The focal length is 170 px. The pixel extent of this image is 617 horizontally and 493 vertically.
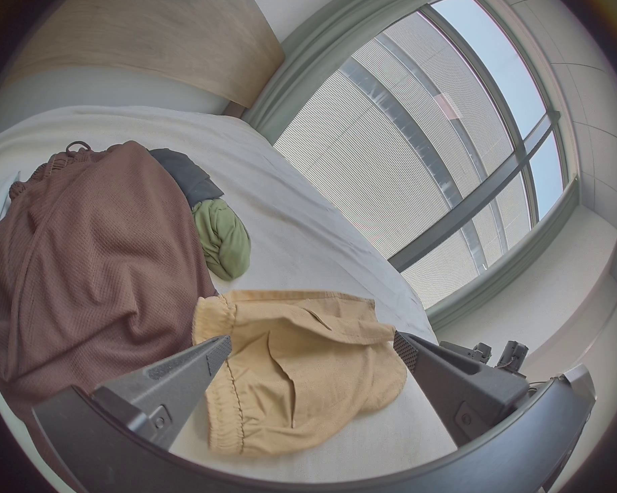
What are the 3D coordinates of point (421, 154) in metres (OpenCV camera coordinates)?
(0.802, -0.663, 1.019)

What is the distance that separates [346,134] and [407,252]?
1048 mm

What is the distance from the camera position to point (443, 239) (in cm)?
118.4

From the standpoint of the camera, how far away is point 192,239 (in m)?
0.199

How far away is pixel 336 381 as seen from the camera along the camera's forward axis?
0.199 m

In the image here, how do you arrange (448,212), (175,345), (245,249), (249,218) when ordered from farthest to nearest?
(448,212)
(249,218)
(245,249)
(175,345)

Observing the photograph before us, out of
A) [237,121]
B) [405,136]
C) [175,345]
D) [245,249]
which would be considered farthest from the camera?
[405,136]

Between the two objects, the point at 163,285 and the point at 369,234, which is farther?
the point at 369,234

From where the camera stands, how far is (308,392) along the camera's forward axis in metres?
0.153

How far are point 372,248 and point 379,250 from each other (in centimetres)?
39.7

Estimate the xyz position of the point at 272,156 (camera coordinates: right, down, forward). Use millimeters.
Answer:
(-179, -451, 804)

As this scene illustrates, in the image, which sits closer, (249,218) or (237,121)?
(249,218)

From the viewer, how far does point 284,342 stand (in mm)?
188

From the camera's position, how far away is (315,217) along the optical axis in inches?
25.48

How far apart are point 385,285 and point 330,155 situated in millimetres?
890

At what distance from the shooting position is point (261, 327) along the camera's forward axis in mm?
156

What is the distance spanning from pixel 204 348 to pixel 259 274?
22.4 cm

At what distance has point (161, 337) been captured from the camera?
11.4cm

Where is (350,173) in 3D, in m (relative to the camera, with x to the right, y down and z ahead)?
(0.289, -0.507, 1.143)

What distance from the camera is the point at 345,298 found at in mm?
407

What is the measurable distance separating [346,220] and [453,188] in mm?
987

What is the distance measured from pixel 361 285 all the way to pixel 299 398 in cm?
45.8

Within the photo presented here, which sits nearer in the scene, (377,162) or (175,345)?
(175,345)
